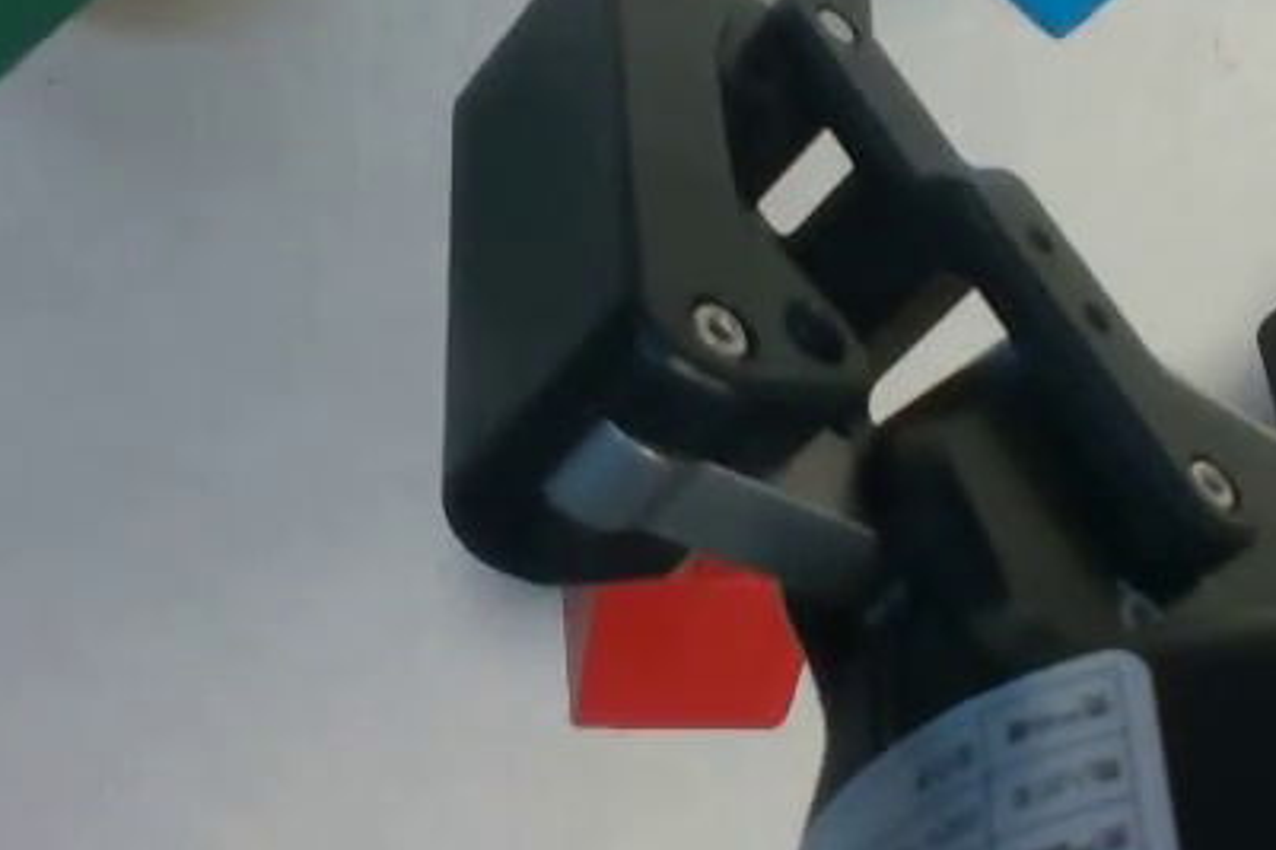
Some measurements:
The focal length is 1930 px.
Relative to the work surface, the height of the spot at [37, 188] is 0 mm.
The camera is 332 mm above the work surface.
